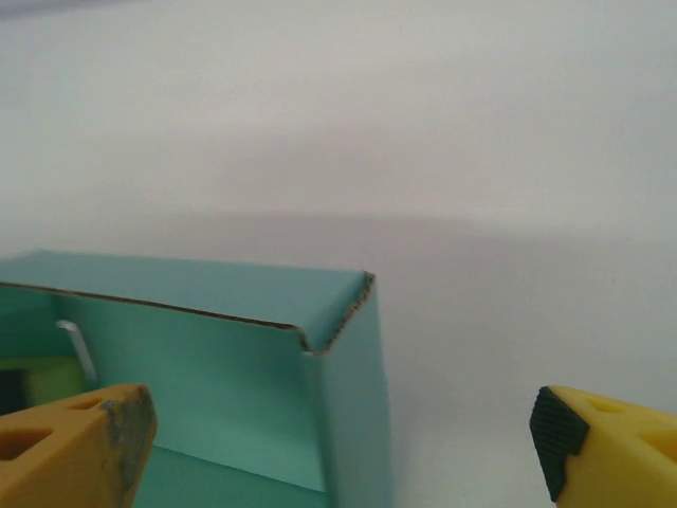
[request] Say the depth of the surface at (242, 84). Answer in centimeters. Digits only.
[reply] 33.9
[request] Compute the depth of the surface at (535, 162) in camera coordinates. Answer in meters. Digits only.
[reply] 0.233
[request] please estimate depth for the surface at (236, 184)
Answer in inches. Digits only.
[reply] 11.3
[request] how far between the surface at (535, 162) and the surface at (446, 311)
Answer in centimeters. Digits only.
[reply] 10.3
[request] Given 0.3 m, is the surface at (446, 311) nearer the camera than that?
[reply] yes
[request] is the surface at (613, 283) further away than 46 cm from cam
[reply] no
